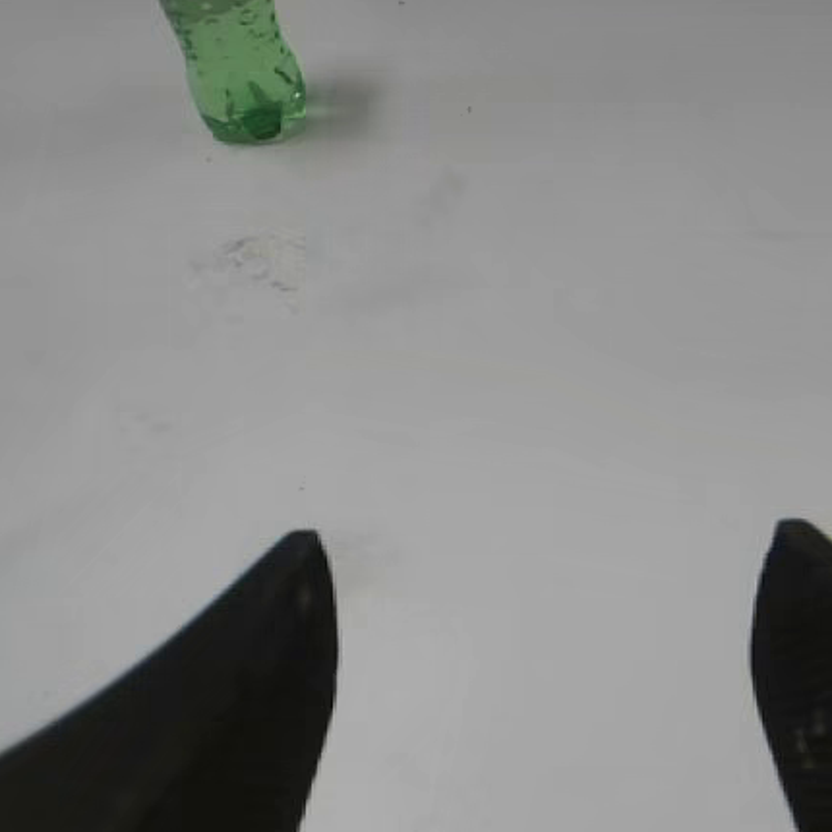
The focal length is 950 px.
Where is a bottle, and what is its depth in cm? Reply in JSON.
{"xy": [246, 80], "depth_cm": 50.5}
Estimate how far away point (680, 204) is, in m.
0.494
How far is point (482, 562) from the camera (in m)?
0.373
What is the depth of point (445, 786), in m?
0.324
